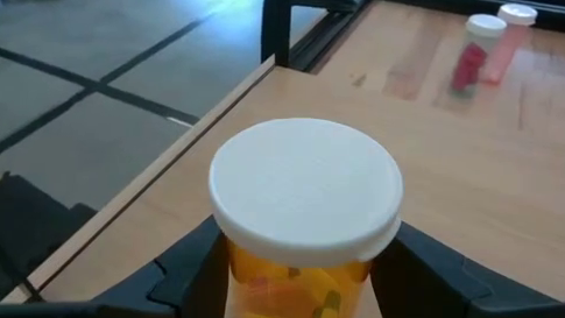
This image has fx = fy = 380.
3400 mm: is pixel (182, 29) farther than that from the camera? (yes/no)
no
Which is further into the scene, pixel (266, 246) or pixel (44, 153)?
pixel (44, 153)
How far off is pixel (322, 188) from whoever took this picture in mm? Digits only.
83
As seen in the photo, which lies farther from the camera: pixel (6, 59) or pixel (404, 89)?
pixel (6, 59)
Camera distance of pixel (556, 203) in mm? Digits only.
169
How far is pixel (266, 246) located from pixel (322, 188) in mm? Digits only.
18
